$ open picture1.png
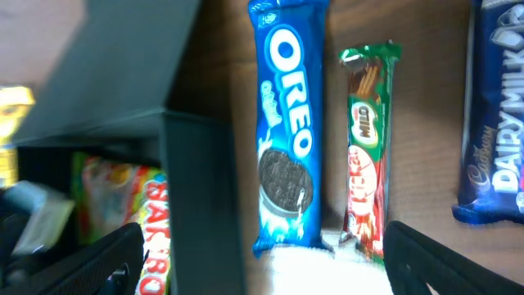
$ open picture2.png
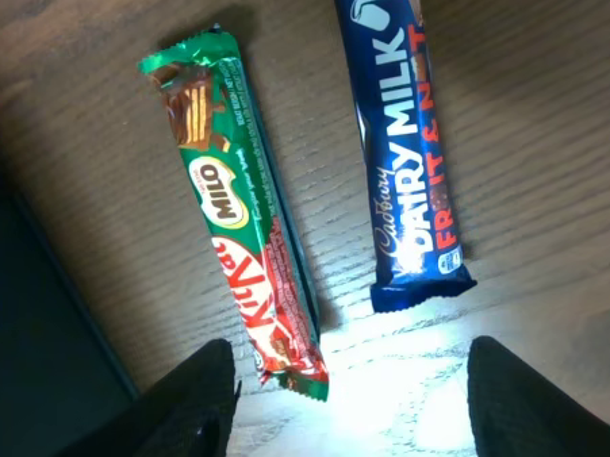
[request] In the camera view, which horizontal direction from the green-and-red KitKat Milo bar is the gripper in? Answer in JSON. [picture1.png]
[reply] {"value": "left"}
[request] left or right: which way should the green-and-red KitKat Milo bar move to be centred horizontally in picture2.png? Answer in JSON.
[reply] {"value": "right"}
